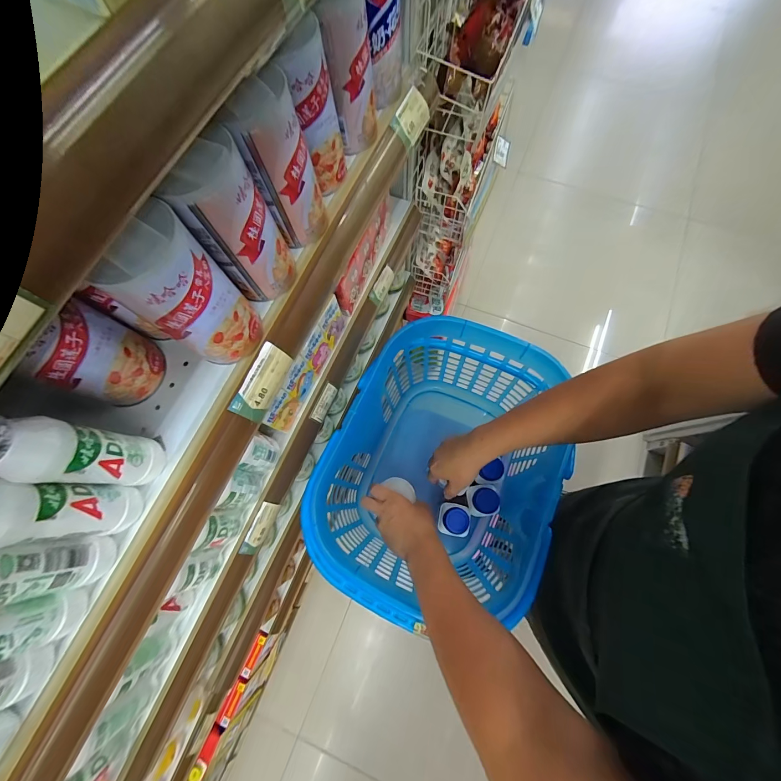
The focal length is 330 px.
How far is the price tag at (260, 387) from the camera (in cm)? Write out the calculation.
Opposite edges: (281, 350), (243, 417)
Actual span ≈ 7.3 cm
Span in the image = √((281 − 243)² + (417 − 350)²) = 77 px
Depth = focal length × actual span / span in the image = 330 × 7.3 / 77 = 31.3 cm
